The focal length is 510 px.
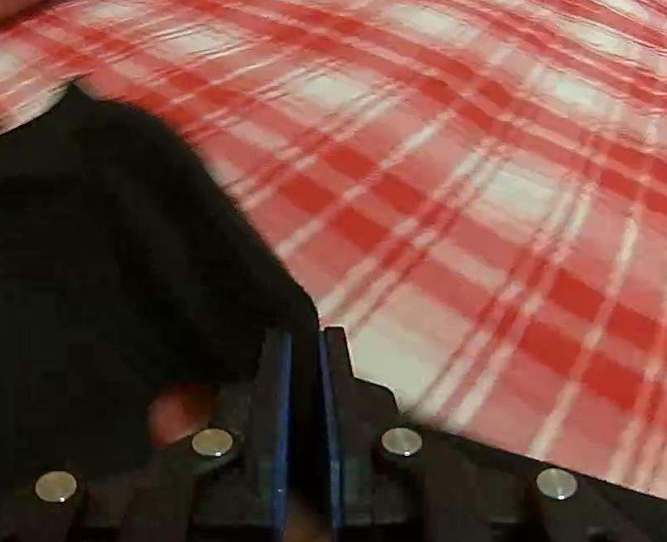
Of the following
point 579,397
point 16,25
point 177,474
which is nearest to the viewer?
point 177,474

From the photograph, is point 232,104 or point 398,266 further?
point 232,104

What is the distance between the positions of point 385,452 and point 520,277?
0.222 m

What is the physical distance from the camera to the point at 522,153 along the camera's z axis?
1.147 ft

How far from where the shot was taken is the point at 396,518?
6.7 cm

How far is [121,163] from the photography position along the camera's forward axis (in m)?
0.272

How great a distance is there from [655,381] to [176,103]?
380 mm

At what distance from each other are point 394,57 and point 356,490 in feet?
1.376

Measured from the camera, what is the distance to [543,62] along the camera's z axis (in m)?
0.441

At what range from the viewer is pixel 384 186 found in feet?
1.037

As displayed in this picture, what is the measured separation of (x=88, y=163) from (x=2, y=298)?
99 mm

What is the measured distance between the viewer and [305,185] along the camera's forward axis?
31.2 cm

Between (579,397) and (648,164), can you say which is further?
(648,164)

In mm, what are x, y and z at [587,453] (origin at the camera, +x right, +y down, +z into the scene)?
(118, 87, 203)

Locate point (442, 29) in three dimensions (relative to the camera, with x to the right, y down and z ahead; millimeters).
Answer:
(114, -240, 462)

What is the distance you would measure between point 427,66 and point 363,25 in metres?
0.097

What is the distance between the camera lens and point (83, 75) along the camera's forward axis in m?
0.399

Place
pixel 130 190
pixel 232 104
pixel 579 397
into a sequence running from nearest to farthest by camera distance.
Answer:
pixel 579 397, pixel 130 190, pixel 232 104

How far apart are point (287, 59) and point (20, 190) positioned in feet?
0.845

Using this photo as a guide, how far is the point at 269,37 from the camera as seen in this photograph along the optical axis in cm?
44.8

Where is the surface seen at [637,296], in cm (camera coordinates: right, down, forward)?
(18.0, 2.0, 26.1)

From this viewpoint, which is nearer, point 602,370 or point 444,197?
point 602,370

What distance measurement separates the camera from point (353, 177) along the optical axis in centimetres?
31.9
